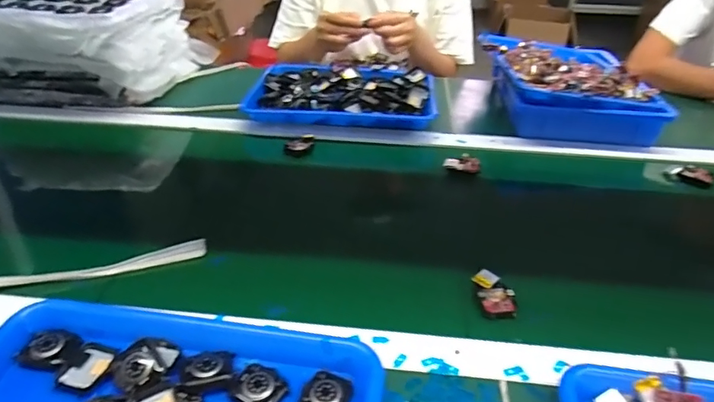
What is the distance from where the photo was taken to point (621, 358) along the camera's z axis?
1.328ft

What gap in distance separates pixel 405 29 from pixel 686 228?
2.825ft

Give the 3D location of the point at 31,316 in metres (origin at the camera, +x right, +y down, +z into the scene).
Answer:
(-0.287, 0.102, 0.422)

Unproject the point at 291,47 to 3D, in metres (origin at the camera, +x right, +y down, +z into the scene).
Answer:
(-0.141, -0.329, 1.026)

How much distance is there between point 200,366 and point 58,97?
2.244 feet

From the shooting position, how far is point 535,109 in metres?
0.764

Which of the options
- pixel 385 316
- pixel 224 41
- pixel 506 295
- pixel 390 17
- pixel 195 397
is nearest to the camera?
pixel 195 397

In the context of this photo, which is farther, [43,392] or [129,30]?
[129,30]

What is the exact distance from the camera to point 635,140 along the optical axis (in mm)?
771

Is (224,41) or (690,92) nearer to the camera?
(690,92)

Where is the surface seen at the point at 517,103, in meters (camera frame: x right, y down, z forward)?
(0.261, -0.158, 0.778)

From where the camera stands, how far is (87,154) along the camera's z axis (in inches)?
35.96

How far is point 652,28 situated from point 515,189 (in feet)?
1.480

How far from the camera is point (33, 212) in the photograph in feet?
3.247

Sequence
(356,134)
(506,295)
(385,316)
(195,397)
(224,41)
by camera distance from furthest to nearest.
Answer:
(224,41), (356,134), (385,316), (506,295), (195,397)

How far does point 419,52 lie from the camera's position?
1.041 meters

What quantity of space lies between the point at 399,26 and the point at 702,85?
61.5 centimetres

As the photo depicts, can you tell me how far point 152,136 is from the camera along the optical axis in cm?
89.6

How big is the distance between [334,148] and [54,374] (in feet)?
1.577

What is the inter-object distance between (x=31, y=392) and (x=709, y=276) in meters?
1.406

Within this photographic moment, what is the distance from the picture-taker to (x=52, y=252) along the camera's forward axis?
106.5 centimetres

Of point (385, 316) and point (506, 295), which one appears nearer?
point (506, 295)

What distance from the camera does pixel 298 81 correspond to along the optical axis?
0.853 meters
